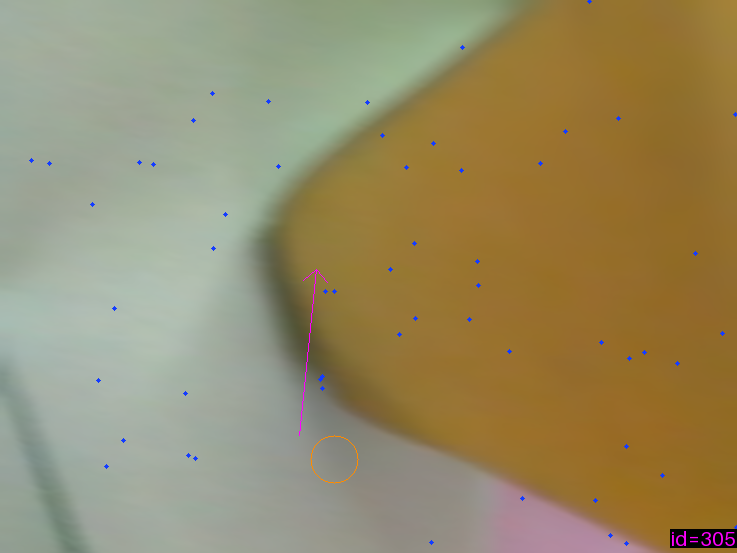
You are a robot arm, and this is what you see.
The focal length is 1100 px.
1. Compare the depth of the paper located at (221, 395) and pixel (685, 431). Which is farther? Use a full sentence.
Of the paper located at (221, 395) and pixel (685, 431), the one sitting further away is the paper located at (221, 395).
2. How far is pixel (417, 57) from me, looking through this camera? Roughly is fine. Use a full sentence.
The distance from the camera to pixel (417, 57) is 8cm.
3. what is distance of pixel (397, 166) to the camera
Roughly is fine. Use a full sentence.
From where the picture was taken, pixel (397, 166) is about 6cm away.
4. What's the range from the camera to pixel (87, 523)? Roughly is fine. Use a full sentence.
Along the camera's viewing axis, pixel (87, 523) is 7cm out.
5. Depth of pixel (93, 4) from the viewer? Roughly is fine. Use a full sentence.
The distance between the lens and pixel (93, 4) is 6cm.
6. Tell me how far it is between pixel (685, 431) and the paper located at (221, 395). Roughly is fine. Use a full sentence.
The paper located at (221, 395) lies at a distance from pixel (685, 431) of about 3cm.
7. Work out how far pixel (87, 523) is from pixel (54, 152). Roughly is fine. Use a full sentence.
Between pixel (87, 523) and pixel (54, 152), the distance is 2cm.
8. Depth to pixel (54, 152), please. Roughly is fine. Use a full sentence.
The distance from the camera to pixel (54, 152) comes out to 6cm.
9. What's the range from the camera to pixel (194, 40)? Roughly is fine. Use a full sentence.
From the lens, pixel (194, 40) is about 7cm away.
